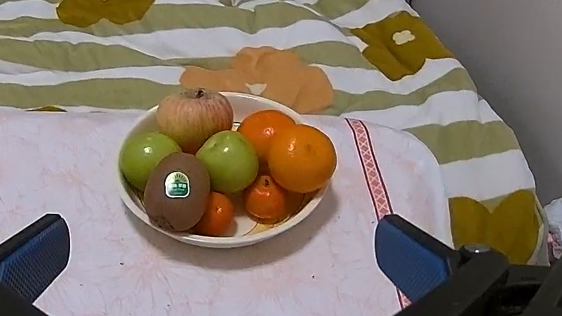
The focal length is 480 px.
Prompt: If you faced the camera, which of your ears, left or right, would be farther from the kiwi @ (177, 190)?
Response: left

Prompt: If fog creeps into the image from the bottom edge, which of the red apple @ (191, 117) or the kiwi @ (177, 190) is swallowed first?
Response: the kiwi

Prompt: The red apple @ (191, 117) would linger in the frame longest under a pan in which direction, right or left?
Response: left

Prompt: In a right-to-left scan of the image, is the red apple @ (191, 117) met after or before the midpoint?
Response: after

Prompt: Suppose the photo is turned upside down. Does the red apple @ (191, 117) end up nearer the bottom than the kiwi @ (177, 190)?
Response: yes

